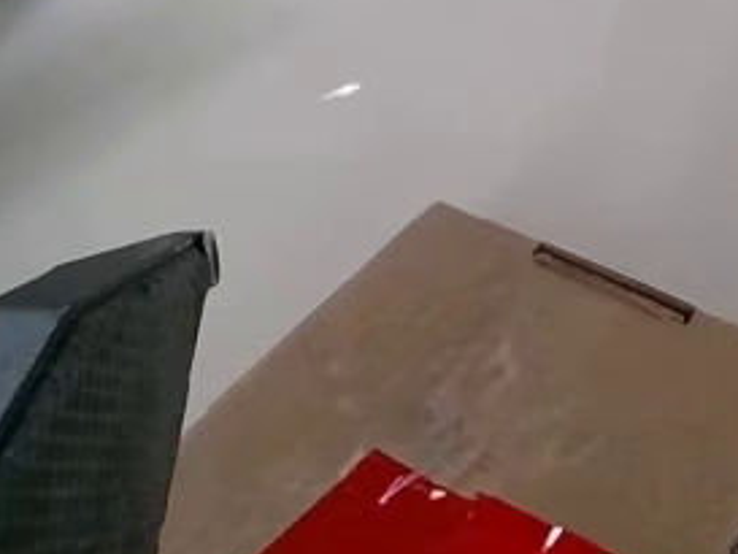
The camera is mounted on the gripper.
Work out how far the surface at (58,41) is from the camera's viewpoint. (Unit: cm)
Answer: It's 43.0 cm away.
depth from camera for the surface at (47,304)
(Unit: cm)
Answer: Approximately 8.1 cm.
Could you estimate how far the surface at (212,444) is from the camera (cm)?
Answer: The depth is 19.6 cm.
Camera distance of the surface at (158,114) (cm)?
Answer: 37.8 cm from the camera.
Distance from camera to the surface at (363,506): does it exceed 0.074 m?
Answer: Yes.
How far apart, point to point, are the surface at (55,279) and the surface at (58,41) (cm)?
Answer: About 36.7 cm.
